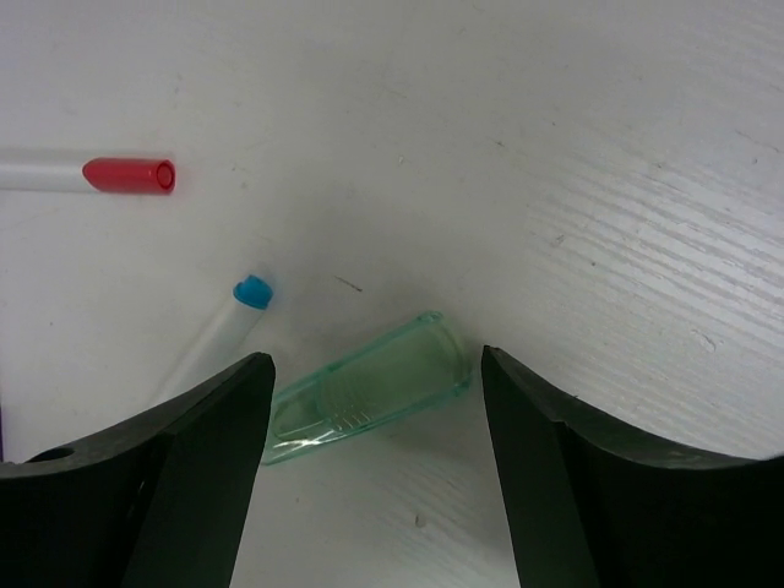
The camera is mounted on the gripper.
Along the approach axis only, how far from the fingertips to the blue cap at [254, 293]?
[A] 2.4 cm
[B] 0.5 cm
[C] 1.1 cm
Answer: [A]
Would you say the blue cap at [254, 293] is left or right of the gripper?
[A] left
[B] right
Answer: [A]
